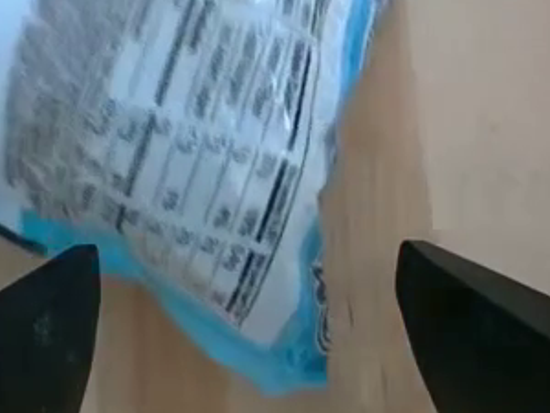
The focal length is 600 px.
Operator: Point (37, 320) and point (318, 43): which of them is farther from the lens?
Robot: point (318, 43)
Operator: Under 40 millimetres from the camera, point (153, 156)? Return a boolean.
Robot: false
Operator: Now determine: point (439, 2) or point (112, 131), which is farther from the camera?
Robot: point (439, 2)
